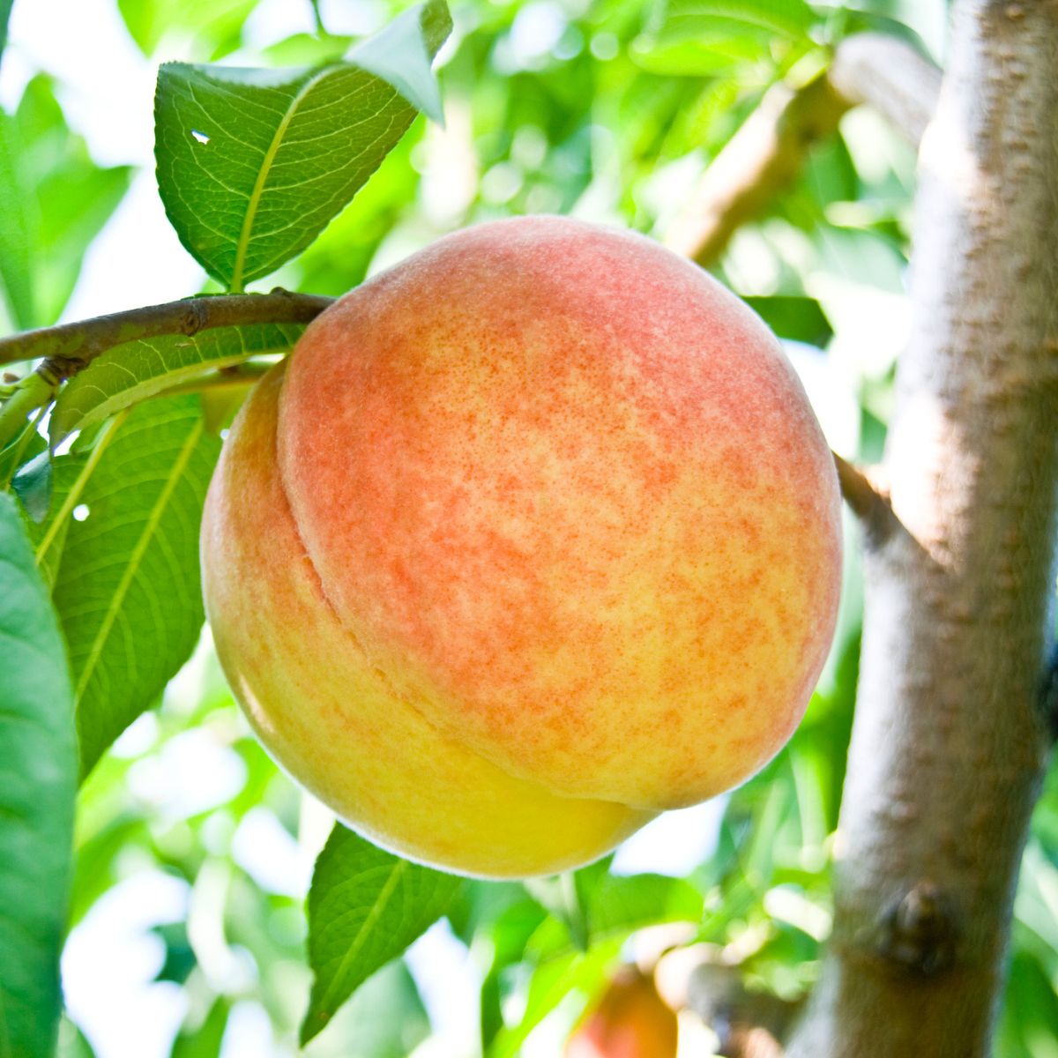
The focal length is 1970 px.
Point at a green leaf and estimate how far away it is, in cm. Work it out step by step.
Location: (133, 567)
Opposite edges: (85, 773), (165, 398)
Apparent size = √((165 − 85)² + (773 − 398)²) = 383 px
Actual size ≈ 5.4 cm
Depth = focal length × actual size ÷ apparent size = 1970 × 5.4 ÷ 383 = 27.8 cm
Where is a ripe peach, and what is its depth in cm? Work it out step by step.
Location: (525, 550)
Opposite edges: (334, 809), (715, 286)
Apparent size = √((715 − 334)² + (809 − 286)²) = 647 px
Actual size ≈ 7.7 cm
Depth = focal length × actual size ÷ apparent size = 1970 × 7.7 ÷ 647 = 23.4 cm
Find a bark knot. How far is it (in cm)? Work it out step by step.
Location: (920, 931)
Opposite edges: (913, 973), (927, 879)
Apparent size = √((927 − 913)² + (973 − 879)²) = 95 px
Actual size ≈ 1.3 cm
Depth = focal length × actual size ÷ apparent size = 1970 × 1.3 ÷ 95 = 27.0 cm
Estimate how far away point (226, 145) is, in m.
0.24
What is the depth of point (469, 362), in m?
0.23
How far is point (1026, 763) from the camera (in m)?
0.27
